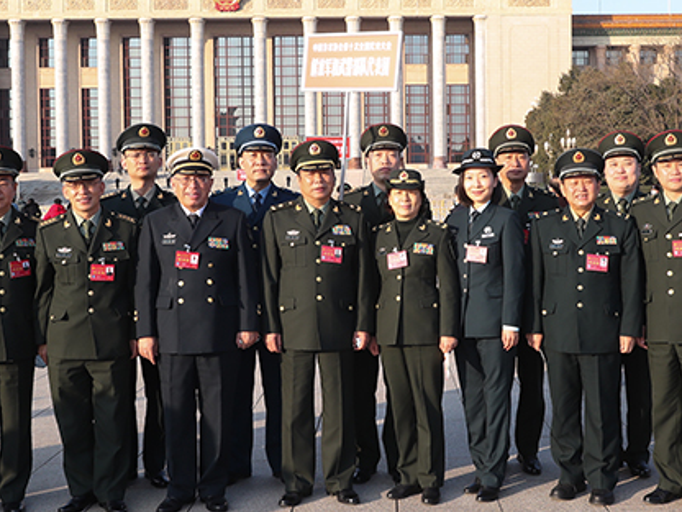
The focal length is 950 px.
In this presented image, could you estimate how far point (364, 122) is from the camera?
61.2 meters

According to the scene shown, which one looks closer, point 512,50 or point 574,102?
point 574,102

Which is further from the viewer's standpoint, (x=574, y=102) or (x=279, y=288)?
(x=574, y=102)

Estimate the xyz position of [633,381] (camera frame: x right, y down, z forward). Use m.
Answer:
(2.02, 0.87, 6.55)

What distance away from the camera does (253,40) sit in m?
62.2

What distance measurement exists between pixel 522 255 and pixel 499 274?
19 centimetres

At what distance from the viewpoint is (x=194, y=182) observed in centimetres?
585

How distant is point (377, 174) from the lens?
23.0 ft

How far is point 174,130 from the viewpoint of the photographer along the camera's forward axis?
206ft

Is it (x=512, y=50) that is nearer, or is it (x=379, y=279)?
(x=379, y=279)

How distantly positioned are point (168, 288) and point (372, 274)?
1.28 m

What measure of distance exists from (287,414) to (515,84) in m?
56.5

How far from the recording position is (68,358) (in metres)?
5.73

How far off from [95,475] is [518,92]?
57.2 metres

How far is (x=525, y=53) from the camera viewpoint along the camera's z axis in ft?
196

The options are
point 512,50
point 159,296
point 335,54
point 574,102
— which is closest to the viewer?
point 159,296

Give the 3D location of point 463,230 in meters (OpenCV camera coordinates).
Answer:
(0.79, -0.16, 6.11)

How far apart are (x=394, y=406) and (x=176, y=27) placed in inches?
2358

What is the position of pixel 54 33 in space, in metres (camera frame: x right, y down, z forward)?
(-18.37, -14.28, 61.20)

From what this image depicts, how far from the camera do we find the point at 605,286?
5.83m

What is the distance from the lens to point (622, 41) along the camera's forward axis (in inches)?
2530

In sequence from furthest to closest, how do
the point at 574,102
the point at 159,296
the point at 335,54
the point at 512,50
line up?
the point at 512,50
the point at 574,102
the point at 335,54
the point at 159,296

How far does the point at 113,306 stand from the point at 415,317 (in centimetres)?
185
